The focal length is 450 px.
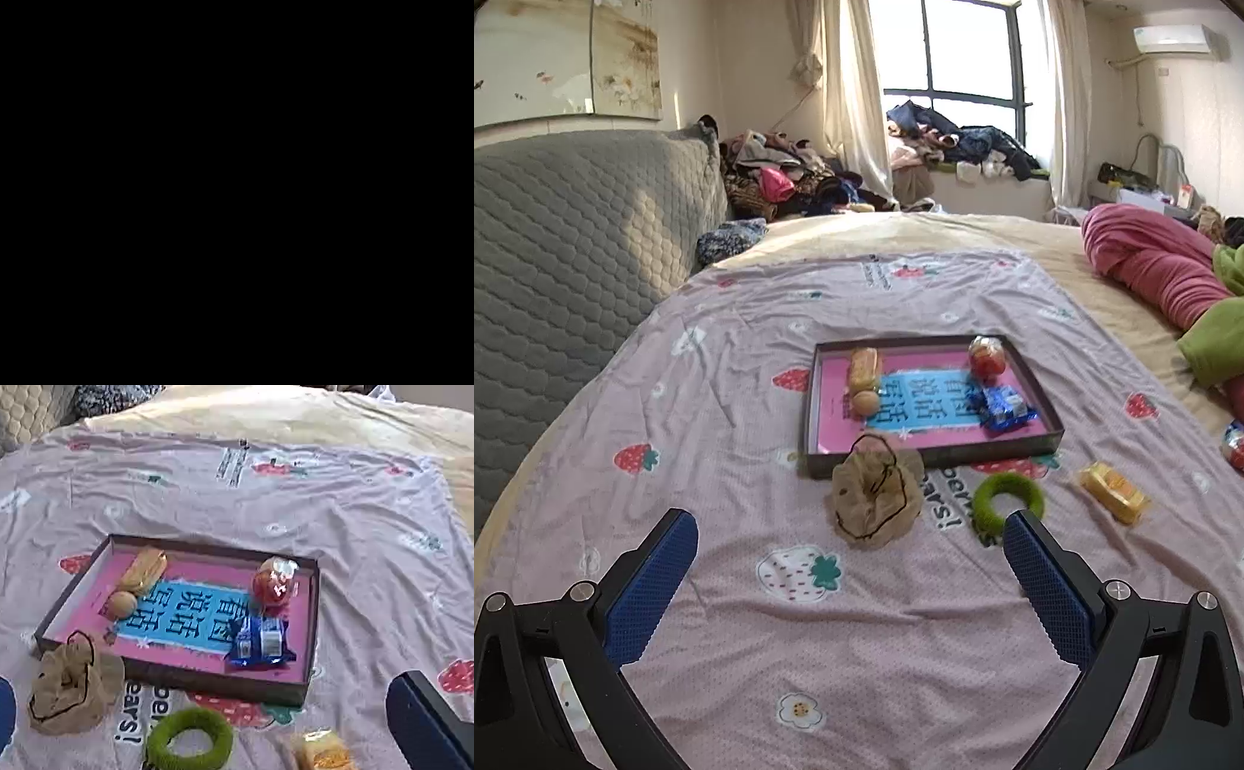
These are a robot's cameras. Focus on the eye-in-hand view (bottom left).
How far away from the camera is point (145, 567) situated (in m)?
0.59

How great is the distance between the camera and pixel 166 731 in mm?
394

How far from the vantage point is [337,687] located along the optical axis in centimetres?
46.5

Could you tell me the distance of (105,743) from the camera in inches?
15.51

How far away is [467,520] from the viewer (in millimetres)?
789

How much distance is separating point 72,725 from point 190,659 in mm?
151

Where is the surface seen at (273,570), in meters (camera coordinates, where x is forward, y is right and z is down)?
(0.552, 0.044, -0.008)

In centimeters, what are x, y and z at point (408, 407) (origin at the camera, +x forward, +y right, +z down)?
(151.7, 65.0, -62.1)

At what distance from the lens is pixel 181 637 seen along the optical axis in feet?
1.71

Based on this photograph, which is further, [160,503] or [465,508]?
[465,508]

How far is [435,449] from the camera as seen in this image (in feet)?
3.75

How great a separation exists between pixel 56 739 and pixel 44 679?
0.207 ft

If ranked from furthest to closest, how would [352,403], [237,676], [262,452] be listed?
1. [352,403]
2. [262,452]
3. [237,676]

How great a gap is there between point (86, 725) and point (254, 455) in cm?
73.1

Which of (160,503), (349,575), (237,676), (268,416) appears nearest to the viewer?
(237,676)

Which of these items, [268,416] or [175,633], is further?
[268,416]

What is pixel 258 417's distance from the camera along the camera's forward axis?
4.283ft

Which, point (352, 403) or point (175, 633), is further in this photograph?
point (352, 403)

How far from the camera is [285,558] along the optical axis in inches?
24.48

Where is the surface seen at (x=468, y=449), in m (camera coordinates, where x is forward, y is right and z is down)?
(1.159, 0.684, -0.358)

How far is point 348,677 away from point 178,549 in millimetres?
304

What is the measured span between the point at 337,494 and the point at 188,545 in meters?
0.33

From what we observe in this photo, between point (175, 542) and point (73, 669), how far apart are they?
0.27 metres
